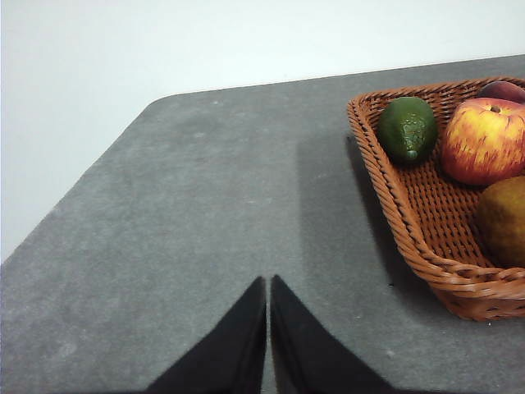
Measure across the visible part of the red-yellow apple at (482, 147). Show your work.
Physical size ≈ 7.6 cm
Opposite edges: (482, 97), (482, 185)
Apparent size = 185 − 97 = 88 px
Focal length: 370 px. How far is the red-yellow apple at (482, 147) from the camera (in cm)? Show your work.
Distance from the camera = focal length × physical size / apparent size = 370 × 7.6 / 88 = 32.0 cm
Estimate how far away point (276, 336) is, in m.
0.103
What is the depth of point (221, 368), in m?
0.073
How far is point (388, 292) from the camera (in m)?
0.261
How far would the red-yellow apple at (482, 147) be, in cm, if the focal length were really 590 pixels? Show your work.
Distance from the camera = focal length × physical size / apparent size = 590 × 7.6 / 88 = 51.0 cm
